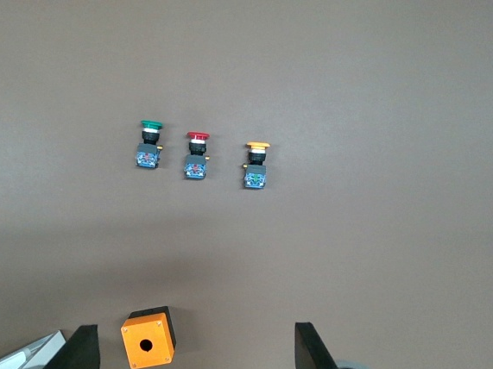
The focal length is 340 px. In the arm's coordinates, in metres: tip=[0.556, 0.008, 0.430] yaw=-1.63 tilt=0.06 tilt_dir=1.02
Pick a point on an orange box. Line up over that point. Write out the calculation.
Orange box: at (148, 338)
Where the gripper would land: (222, 219)
Error right in the image ≈ -0.126 m
Error up in the image ≈ -0.191 m
Image right, in the arm's axes = (cos(yaw), sin(yaw)) = (cos(-1.63), sin(-1.63)) = (-0.059, -0.998)
Image up, in the arm's axes = (-sin(yaw), cos(yaw)) = (0.998, -0.059)
Move = error right × image right + error up × image up = -0.126 × (-0.059, -0.998) + (-0.191) × (0.998, -0.059) = (-0.183, 0.137) m
Goal = tip + move = (0.556, 0.008) + (-0.183, 0.137) = (0.373, 0.145) m
Distance to move = √((-0.183)² + 0.137²) = 0.229 m
Lined up already (within 0.02 m)? 0.229 ≥ 0.02, so no
